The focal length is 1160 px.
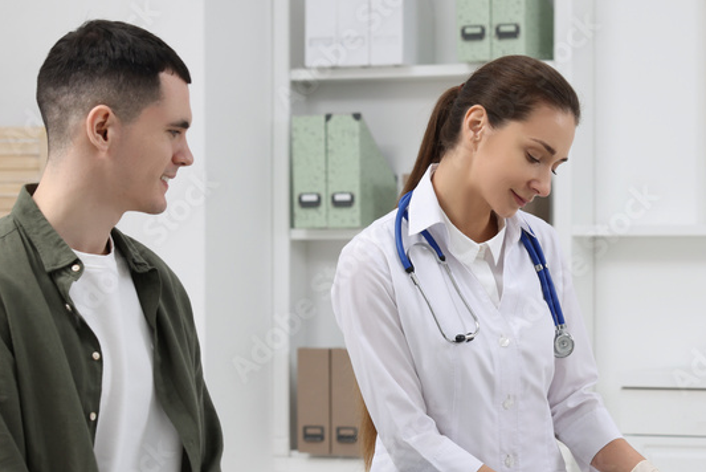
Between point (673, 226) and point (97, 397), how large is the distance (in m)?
2.16

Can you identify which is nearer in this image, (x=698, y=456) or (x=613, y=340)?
(x=698, y=456)

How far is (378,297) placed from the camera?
1.85m

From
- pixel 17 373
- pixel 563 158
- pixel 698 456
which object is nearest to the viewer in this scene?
pixel 17 373

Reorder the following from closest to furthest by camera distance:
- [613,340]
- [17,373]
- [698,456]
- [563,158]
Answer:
[17,373]
[563,158]
[698,456]
[613,340]

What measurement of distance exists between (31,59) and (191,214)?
645 millimetres

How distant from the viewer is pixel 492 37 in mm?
3244

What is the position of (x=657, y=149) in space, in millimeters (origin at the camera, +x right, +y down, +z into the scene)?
(886, -253, 3340)

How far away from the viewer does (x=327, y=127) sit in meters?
3.35

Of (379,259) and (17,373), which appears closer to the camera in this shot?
(17,373)

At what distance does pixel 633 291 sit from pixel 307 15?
124 centimetres

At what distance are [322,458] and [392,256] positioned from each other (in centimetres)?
162

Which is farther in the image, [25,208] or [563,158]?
[563,158]

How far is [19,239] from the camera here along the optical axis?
1.38 meters

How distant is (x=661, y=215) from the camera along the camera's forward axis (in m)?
3.33

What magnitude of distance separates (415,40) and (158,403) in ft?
7.03

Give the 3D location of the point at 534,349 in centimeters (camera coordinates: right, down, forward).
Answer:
(30, 19, 191)

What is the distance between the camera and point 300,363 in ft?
11.0

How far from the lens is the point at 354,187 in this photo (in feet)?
11.0

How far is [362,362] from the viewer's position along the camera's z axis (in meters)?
1.83

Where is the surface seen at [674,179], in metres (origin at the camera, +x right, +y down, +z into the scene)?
(0.93, -0.16, 3.32)

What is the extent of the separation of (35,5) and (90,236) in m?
1.97

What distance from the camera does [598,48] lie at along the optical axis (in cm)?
341
